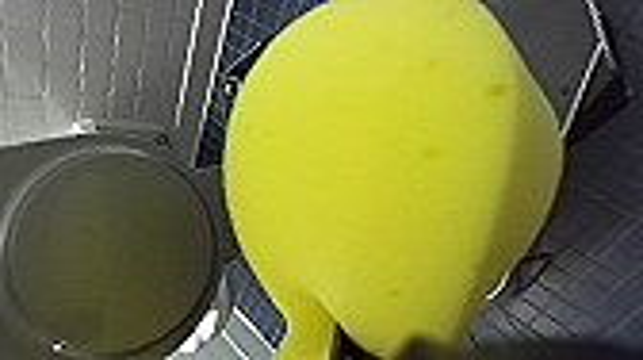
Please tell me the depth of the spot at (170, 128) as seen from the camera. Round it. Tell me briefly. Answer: Seen from the camera, the spot at (170, 128) lies at a depth of 112 cm.
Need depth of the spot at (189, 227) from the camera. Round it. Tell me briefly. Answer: In camera coordinates, the spot at (189, 227) has a depth of 20 cm.
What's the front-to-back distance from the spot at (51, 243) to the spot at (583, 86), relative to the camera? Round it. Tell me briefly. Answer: With the spot at (51, 243) set to zero depth, the spot at (583, 86) sits at 23 cm.
